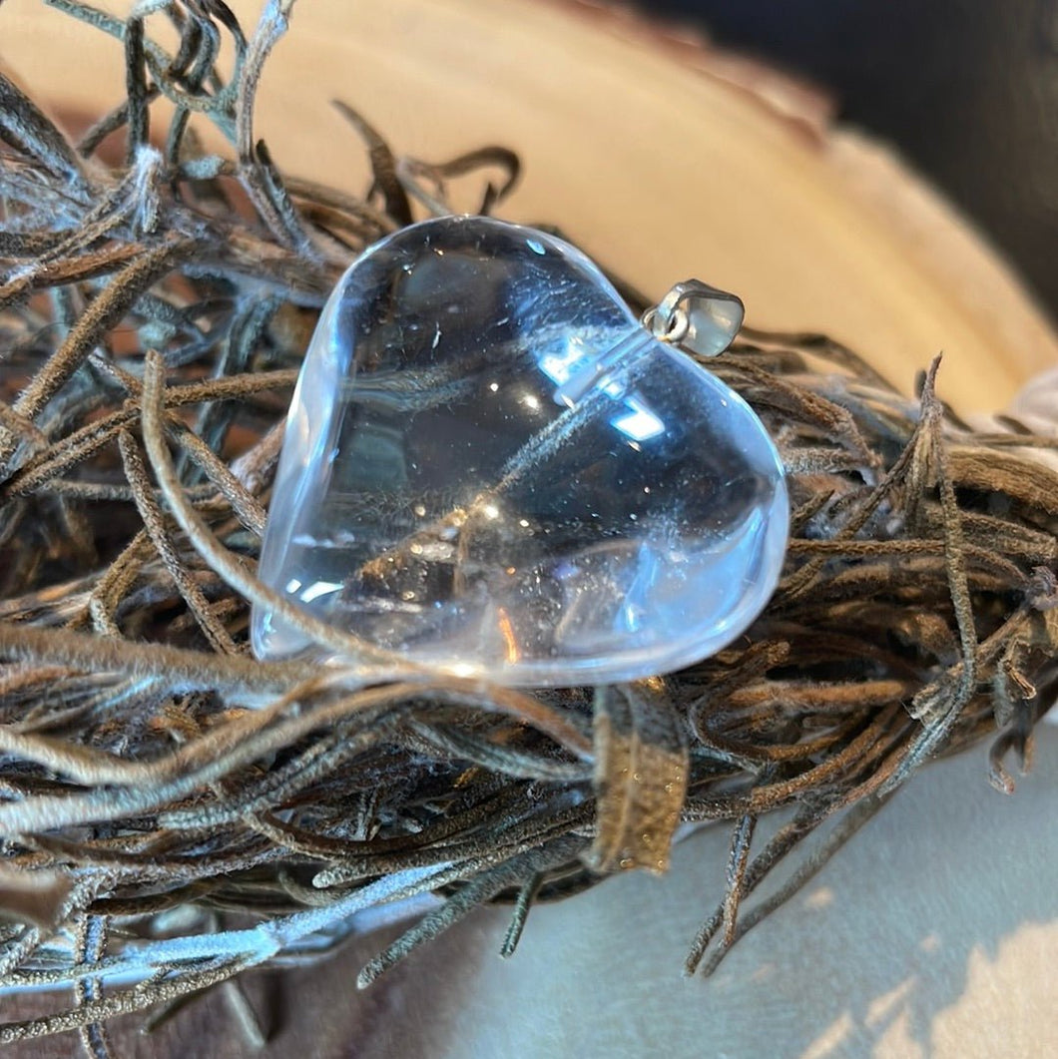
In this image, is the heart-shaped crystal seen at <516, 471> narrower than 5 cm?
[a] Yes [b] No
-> [a] Yes
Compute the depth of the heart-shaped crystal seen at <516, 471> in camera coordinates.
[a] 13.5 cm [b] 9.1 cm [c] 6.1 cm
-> [b] 9.1 cm
